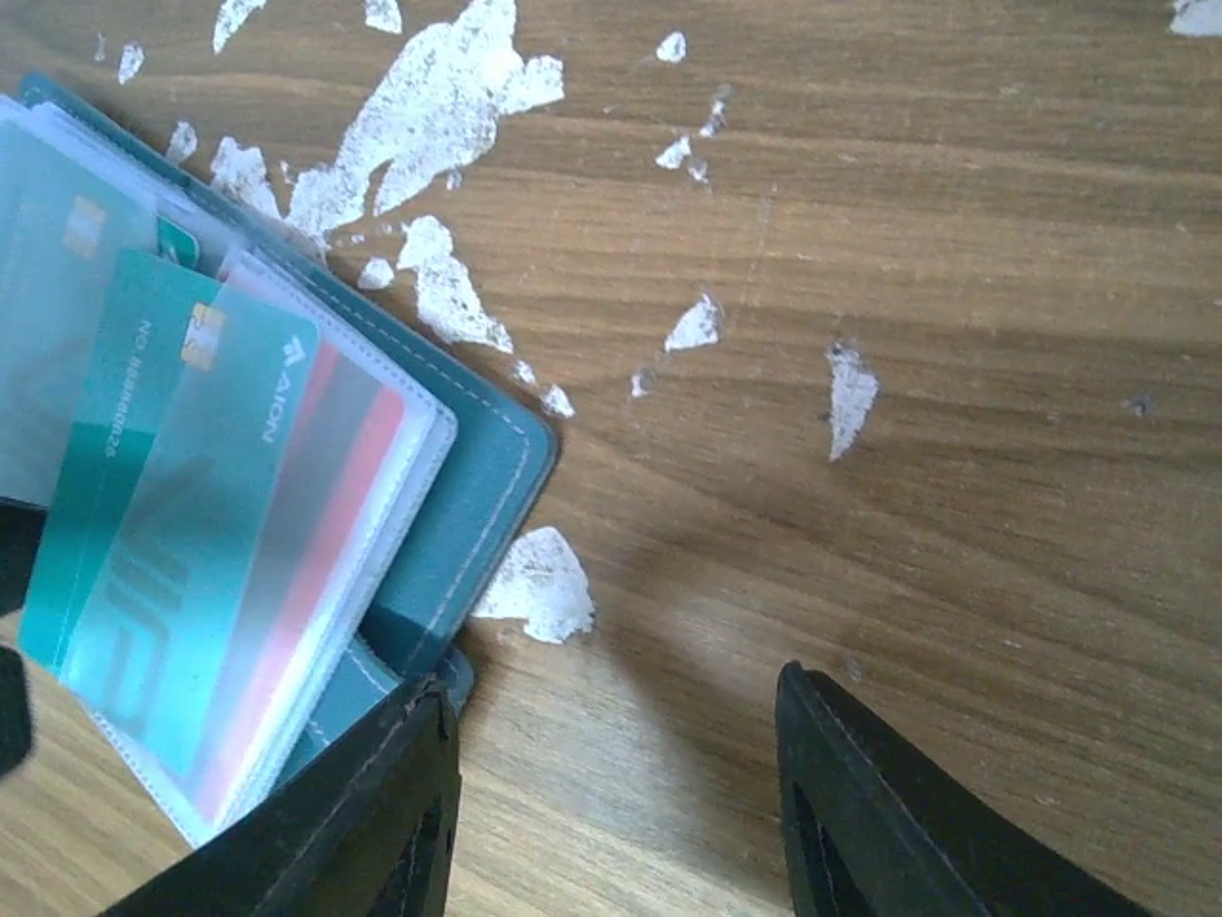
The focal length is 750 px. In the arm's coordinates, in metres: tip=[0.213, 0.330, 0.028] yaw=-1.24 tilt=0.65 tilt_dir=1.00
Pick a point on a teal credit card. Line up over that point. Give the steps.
Teal credit card: at (197, 377)
Spot straight below the gripper: (666, 687)
Gap right in the picture ≈ -0.082 m
Gap up in the picture ≈ 0.050 m
Picture right, in the arm's axes = (cos(yaw), sin(yaw)) = (cos(-1.24), sin(-1.24)) = (0.325, -0.946)
Picture up, in the arm's axes = (-sin(yaw), cos(yaw)) = (0.946, 0.325)
Move = gap right × picture right + gap up × picture up = -0.082 × (0.325, -0.946) + 0.050 × (0.946, 0.325) = (0.021, 0.094) m
New position = tip + move = (0.213, 0.330) + (0.021, 0.094) = (0.234, 0.424) m
Length of the move = √(0.021² + 0.094²) = 0.096 m
Already lined up (within 0.02 m)? 0.096 ≥ 0.02, so no
